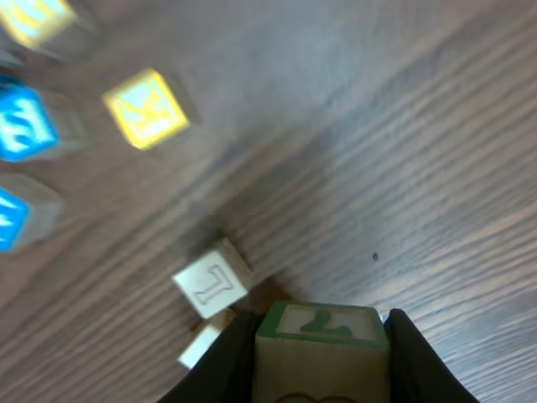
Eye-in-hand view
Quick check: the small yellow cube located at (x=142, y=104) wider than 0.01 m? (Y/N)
Y
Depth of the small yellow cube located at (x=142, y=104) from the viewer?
0.181 m
